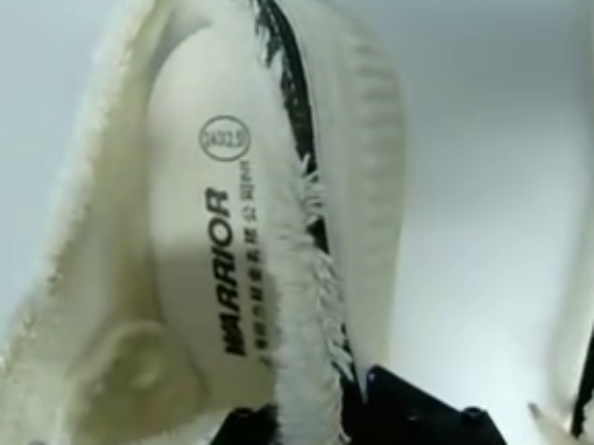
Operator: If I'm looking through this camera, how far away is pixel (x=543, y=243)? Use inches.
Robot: 5.7 inches
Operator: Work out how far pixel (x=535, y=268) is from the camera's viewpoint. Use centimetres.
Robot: 14.7 centimetres
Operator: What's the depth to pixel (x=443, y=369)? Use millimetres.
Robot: 174 millimetres
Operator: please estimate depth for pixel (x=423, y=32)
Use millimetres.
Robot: 153 millimetres
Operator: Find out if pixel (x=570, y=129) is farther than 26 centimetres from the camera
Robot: No
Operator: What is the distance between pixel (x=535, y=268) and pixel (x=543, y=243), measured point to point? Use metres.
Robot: 0.010 metres
